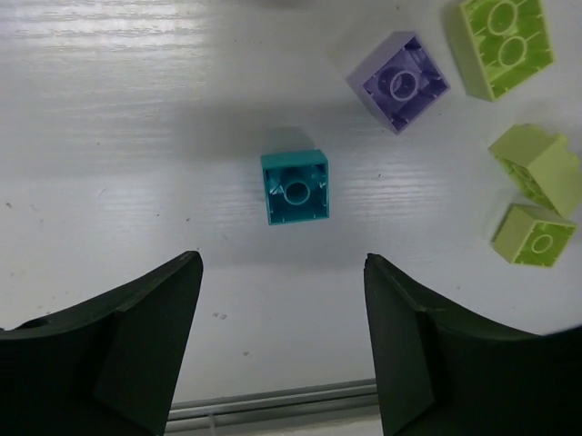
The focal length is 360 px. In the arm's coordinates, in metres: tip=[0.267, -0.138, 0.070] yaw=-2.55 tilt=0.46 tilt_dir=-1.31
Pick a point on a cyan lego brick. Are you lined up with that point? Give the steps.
Cyan lego brick: at (296, 177)
Going straight down, the gripper lands at: (268, 223)
Offset right in the image: about 0.013 m
Offset up in the image: about 0.024 m
Image right, in the arm's axes = (cos(yaw), sin(yaw)) = (cos(-2.55), sin(-2.55)) = (-0.830, -0.558)
Image up, in the arm's axes = (-sin(yaw), cos(yaw)) = (0.558, -0.830)
Move = offset right * image right + offset up * image up = 0.013 * (-0.830, -0.558) + 0.024 * (0.558, -0.830) = (0.003, -0.027) m
New position = tip + move = (0.267, -0.138) + (0.003, -0.027) = (0.270, -0.165) m
Length of the move = sqrt(0.003^2 + (-0.027)^2) = 0.027 m
Lined up (within 0.02 m)? 0.027 >= 0.02, so no
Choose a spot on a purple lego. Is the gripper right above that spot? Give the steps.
Purple lego: at (398, 81)
Going straight down, the gripper lands at: (268, 223)
Offset right in the image: about 0.060 m
Offset up in the image: about 0.067 m
Image right, in the arm's axes = (cos(yaw), sin(yaw)) = (cos(-2.55), sin(-2.55)) = (-0.830, -0.558)
Image up, in the arm's axes = (-sin(yaw), cos(yaw)) = (0.558, -0.830)
Move = offset right * image right + offset up * image up = 0.060 * (-0.830, -0.558) + 0.067 * (0.558, -0.830) = (-0.012, -0.089) m
New position = tip + move = (0.267, -0.138) + (-0.012, -0.089) = (0.255, -0.227) m
Length of the move = sqrt((-0.012)^2 + (-0.089)^2) = 0.090 m
Lined up (within 0.02 m)? 0.090 >= 0.02, so no
